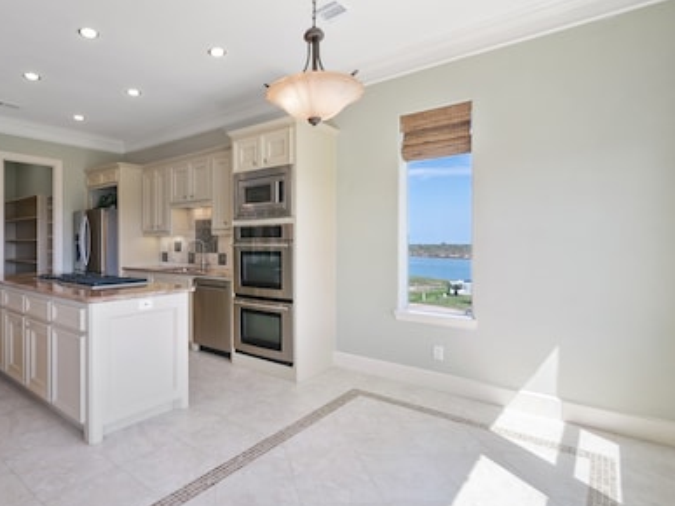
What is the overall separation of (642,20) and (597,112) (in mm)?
553

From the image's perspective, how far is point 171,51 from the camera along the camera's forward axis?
3.24 m

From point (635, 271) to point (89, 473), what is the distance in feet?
11.1

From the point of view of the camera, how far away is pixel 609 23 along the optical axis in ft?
10.0

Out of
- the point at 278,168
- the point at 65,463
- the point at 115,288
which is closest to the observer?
the point at 65,463

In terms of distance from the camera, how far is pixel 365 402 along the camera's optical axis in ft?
10.7

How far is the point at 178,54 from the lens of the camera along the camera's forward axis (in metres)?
3.31

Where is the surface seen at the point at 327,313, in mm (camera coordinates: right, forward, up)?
(-148, 4027, -572)

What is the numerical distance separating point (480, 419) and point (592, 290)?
111 centimetres

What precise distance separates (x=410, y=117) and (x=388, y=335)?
1875mm

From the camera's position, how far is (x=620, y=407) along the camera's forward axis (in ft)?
9.95

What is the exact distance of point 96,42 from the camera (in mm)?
2994

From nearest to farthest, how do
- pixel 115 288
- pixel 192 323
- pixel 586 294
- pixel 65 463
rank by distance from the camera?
1. pixel 65 463
2. pixel 115 288
3. pixel 586 294
4. pixel 192 323

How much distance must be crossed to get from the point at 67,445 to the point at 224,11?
2945 millimetres

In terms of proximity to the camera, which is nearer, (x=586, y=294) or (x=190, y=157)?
(x=586, y=294)

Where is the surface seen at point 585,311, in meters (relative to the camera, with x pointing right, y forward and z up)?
(1.55, 3.11, -0.38)

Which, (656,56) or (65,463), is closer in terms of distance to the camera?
(65,463)

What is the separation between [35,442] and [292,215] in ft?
8.18

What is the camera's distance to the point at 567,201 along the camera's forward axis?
124 inches

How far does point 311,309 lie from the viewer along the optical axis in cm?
383

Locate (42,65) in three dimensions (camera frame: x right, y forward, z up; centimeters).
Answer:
(-259, 326, 165)

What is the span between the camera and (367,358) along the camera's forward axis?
396cm

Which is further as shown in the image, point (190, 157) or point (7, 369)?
point (190, 157)
